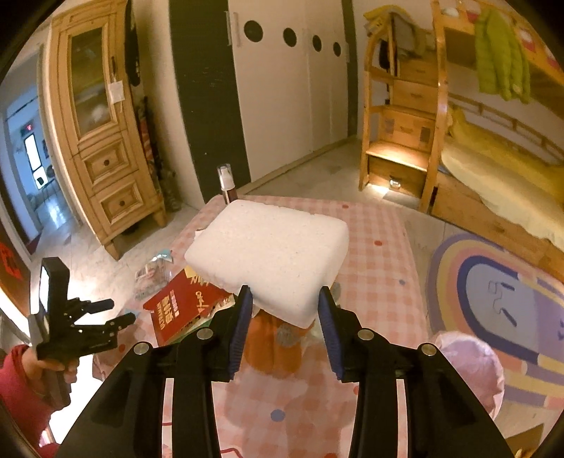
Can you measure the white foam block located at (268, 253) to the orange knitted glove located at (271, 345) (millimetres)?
It comes to 98 mm.

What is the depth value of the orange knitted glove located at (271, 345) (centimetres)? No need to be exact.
Its depth is about 18 cm.

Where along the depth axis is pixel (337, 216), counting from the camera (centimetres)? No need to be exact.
Depth: 43 cm.

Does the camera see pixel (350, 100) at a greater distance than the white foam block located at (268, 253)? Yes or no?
yes

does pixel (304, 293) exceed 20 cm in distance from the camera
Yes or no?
no

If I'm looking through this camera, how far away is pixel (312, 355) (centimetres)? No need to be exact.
Estimated at 22 cm.

